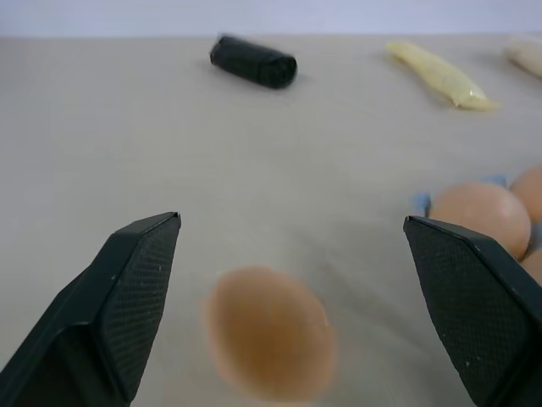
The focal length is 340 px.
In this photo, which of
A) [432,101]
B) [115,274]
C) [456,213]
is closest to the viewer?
[115,274]

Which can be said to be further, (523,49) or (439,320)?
(523,49)

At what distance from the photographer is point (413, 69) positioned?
1.348ft

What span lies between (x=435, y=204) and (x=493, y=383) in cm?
10.4

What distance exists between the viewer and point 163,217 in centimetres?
9.2

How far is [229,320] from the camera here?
123 millimetres

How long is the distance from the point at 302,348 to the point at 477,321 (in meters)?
0.067

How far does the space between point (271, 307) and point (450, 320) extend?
6.9 cm

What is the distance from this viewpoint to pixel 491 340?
64 mm

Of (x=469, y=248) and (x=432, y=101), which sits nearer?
(x=469, y=248)

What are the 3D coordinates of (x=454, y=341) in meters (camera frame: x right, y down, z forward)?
(0.042, 0.031, 0.075)

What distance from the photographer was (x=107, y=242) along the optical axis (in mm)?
71

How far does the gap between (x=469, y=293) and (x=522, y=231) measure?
0.092 metres

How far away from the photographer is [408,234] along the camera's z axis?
0.333 ft

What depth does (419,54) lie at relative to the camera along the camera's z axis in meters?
0.385

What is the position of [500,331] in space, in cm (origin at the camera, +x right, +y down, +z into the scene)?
(4.3, 2.4, 6.2)

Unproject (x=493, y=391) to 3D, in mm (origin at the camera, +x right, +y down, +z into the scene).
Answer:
(43, 36, 63)

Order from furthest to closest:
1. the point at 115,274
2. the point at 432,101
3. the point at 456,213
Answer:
1. the point at 432,101
2. the point at 456,213
3. the point at 115,274

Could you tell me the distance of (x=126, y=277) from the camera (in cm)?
6.4

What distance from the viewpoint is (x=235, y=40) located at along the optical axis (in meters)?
0.350

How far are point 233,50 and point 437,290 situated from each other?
1.071 feet

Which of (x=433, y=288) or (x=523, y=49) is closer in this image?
(x=433, y=288)
